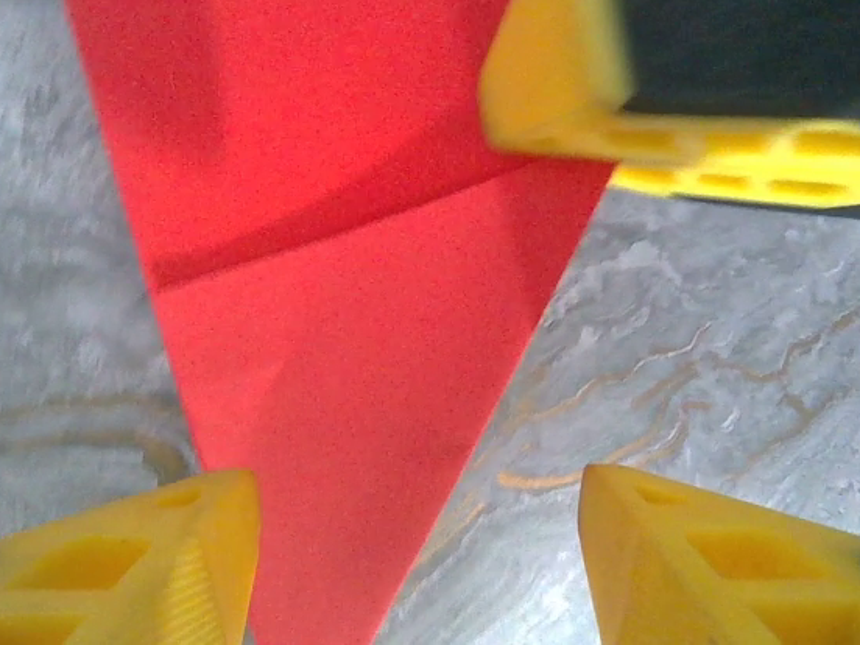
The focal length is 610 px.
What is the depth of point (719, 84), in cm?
6.9
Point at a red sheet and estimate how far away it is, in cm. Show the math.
Location: (354, 267)
Opposite edges: (149, 285), (568, 163)
Apparent size = √((568 - 149)² + (285 - 163)²) = 436 px
Physical size ≈ 8.7 cm
Distance from the camera = focal length · physical size / apparent size = 610 · 8.7 / 436 = 12.2 cm
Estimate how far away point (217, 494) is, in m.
0.08
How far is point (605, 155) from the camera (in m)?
0.10
